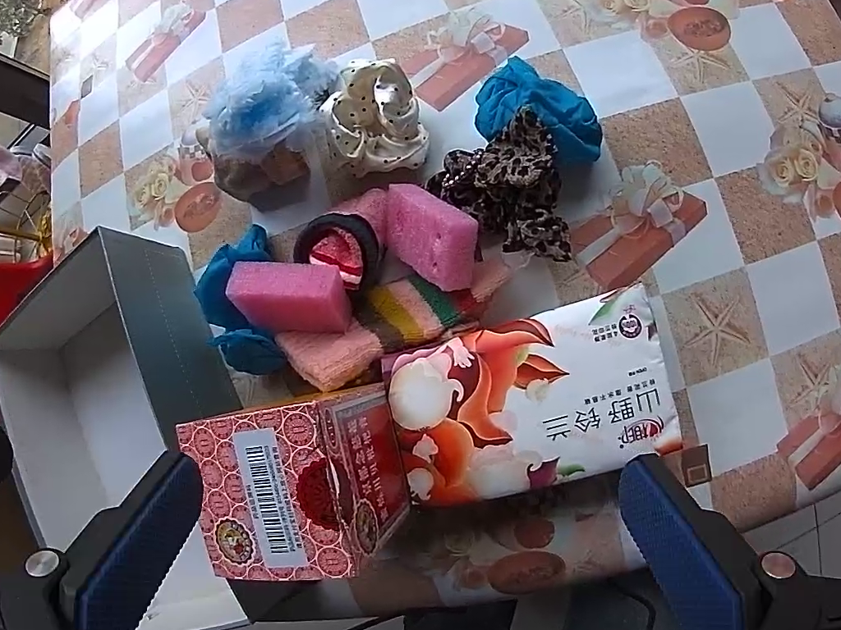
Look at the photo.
- Which side should I shove the floral tissue pack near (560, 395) from, right or left, so it slides out of the frame across the more distant side edge?
= right
- Hit the floral tissue pack sideways toward the nearest side edge of the frame. Which way is that, left or right?
= right
